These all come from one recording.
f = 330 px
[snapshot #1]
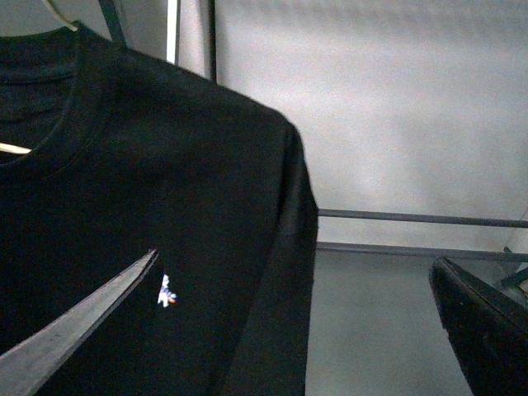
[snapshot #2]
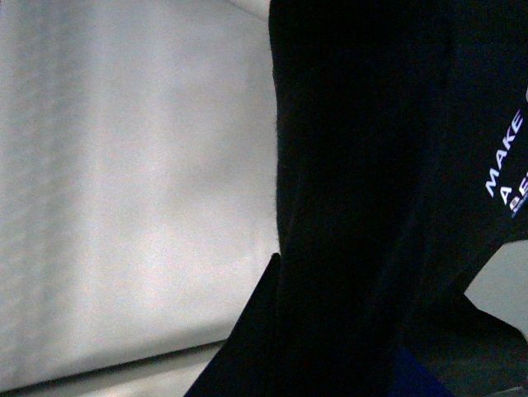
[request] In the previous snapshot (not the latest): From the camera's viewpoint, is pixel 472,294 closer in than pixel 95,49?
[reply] yes
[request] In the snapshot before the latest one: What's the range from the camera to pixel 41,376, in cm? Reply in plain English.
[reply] About 5.6 centimetres from the camera.
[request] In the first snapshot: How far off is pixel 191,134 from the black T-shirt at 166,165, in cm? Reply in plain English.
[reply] Roughly 2.9 centimetres.
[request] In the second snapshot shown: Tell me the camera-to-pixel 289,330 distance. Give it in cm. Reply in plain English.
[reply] Somewhere near 6.9 centimetres.
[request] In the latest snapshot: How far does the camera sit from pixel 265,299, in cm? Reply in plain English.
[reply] Somewhere near 7.1 centimetres.
